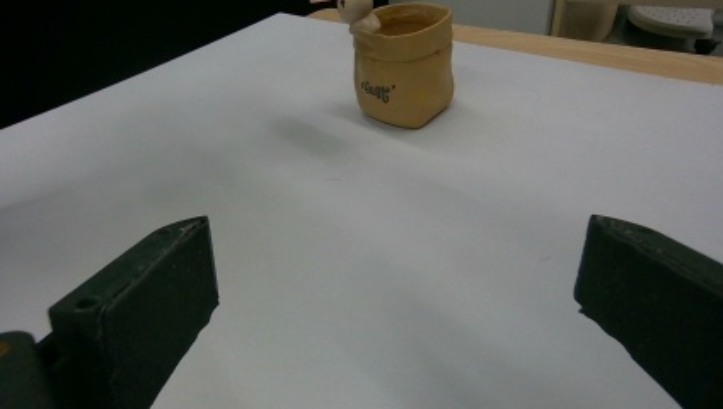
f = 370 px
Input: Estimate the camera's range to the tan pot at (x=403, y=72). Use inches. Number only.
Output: 11
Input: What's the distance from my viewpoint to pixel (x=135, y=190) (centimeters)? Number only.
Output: 31
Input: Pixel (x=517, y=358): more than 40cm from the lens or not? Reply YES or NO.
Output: NO
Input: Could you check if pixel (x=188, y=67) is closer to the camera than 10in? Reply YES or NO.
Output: NO
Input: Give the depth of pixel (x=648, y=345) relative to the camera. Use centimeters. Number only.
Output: 7
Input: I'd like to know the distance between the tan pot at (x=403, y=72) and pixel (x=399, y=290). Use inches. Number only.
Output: 6
